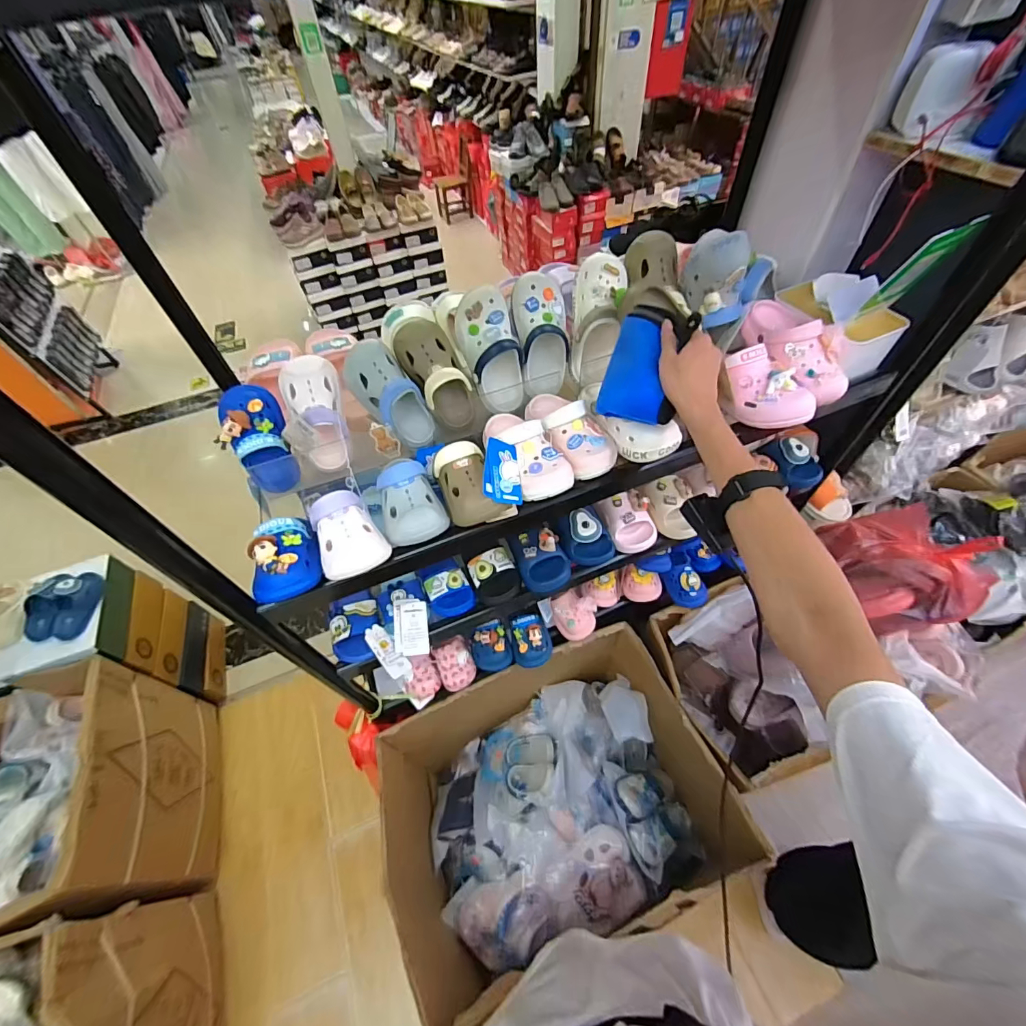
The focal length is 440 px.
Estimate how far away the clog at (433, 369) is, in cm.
69.2
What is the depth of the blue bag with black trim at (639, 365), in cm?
60.3
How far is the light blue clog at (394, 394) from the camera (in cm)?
68.0
